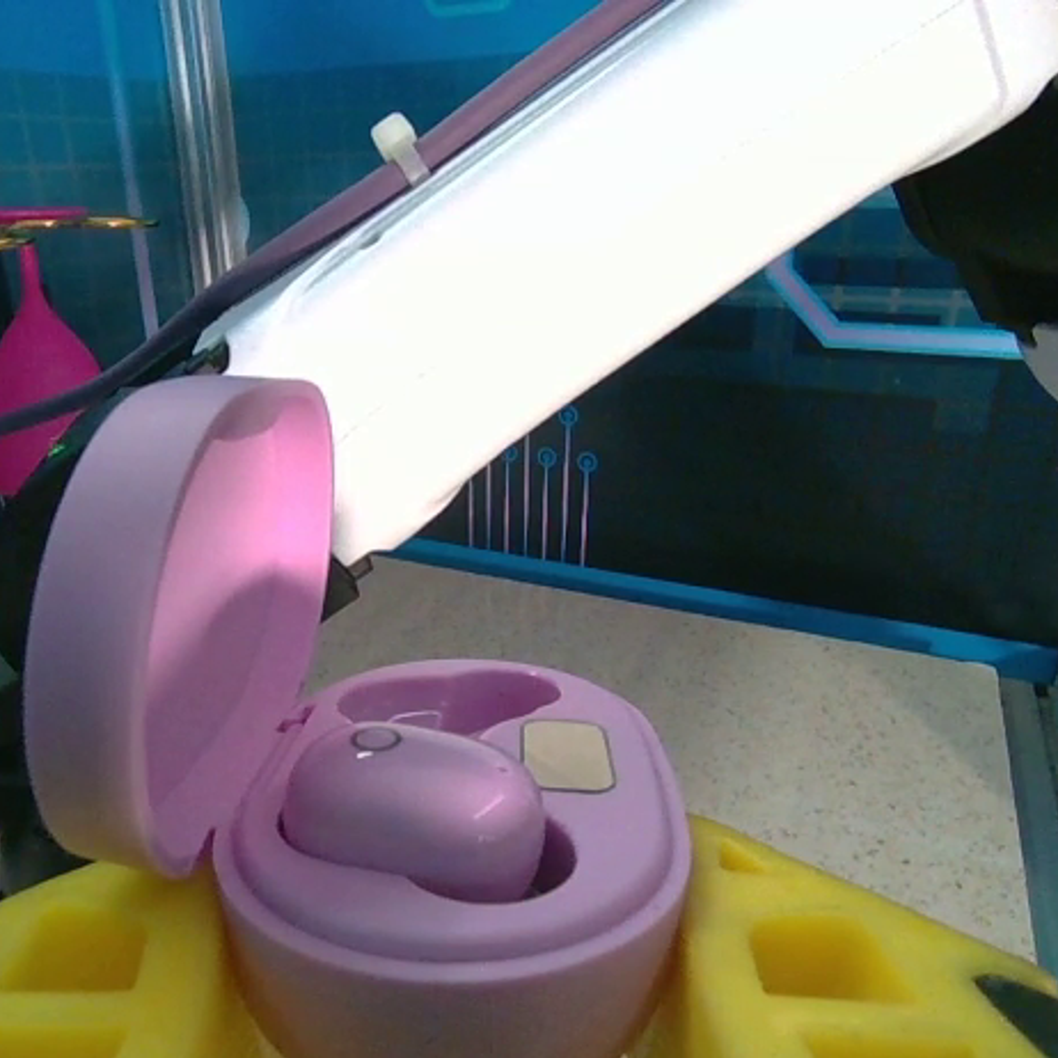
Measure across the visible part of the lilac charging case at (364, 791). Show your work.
Real size ≈ 5.9 cm
Opposite edges: (66, 493), (625, 1052)
Apparent size = √((625 − 66)² + (1052 − 493)²) = 791 px
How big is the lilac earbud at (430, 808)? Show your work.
Real size ≈ 2.0 cm
Opposite edges: (293, 768), (543, 842)
Apparent size = √((543 − 293)² + (842 − 768)²) = 261 px
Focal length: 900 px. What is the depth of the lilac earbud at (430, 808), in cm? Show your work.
Distance = focal length × real size / apparent size = 900 × 2.0 / 261 = 6.9 cm
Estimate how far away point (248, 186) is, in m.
0.810
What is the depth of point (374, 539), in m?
0.182
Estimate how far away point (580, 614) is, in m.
0.694
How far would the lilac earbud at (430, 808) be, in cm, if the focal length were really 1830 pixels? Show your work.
Distance = focal length × real size / apparent size = 1830 × 2.0 / 261 = 14.0 cm
